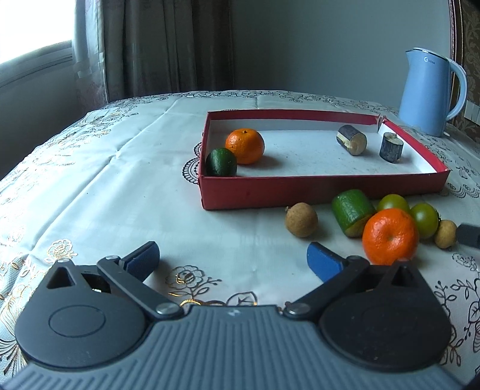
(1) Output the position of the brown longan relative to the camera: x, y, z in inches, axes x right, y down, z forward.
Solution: (1.9, 0.8, 6.1)
